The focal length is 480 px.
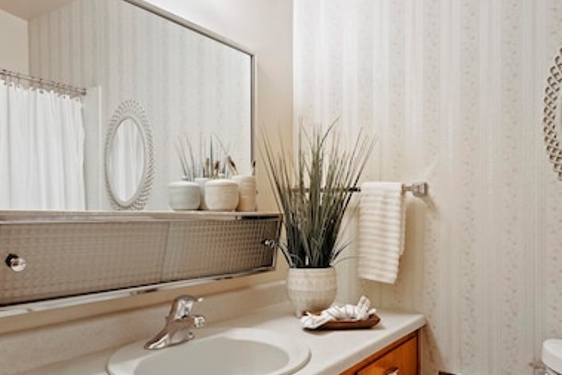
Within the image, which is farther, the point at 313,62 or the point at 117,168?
the point at 313,62

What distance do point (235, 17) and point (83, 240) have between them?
1.01 meters

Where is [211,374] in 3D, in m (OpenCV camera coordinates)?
(-0.19, 0.53, 1.41)

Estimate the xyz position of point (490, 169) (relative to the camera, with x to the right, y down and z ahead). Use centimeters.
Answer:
(70, -6, 155)

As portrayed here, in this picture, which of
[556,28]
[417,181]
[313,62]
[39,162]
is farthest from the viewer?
[313,62]

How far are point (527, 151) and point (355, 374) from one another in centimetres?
86

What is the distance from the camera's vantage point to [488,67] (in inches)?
61.2

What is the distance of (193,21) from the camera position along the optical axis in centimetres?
164

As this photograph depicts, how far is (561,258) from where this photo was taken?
4.60ft

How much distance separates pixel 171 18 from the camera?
1529 mm

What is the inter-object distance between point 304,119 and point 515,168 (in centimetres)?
89

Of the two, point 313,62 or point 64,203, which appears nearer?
point 64,203

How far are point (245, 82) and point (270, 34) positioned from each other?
0.91 ft

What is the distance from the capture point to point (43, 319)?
1.23 m

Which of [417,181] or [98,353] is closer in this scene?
[98,353]

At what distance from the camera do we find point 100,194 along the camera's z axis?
4.26ft

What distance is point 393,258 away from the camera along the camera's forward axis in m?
1.67

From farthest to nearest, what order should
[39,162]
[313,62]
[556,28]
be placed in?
[313,62]
[556,28]
[39,162]

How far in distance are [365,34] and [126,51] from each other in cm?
92

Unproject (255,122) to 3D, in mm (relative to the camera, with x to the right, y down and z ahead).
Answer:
(-91, -252, 1878)

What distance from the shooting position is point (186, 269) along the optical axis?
4.98 feet

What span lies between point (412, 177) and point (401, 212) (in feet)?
0.48

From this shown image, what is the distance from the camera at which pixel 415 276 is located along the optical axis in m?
1.72
